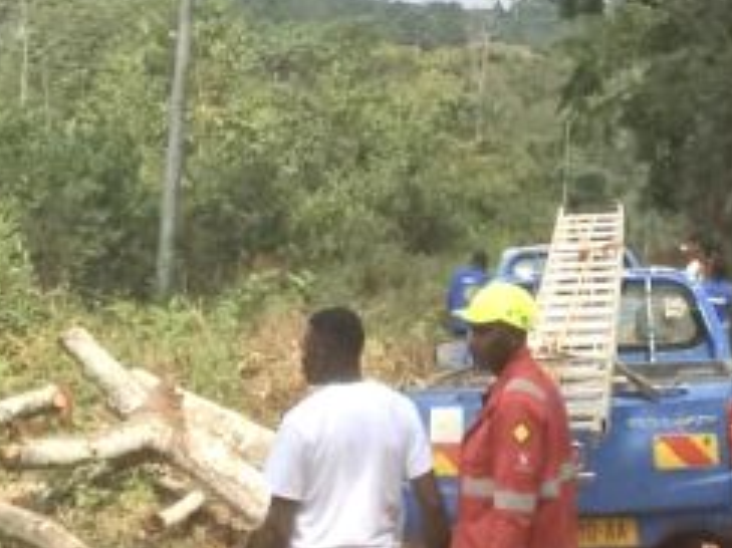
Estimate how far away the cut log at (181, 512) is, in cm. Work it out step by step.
Endpoints: (159, 525), (206, 494)
True span ≈ 32.3 cm
Apparent span = √((206 − 159)² + (525 − 494)²) = 56 px
Focal length ≈ 1740 px
Distance = focal length × true span ÷ apparent span = 1740 × 32.3 ÷ 56 = 1003.6 cm
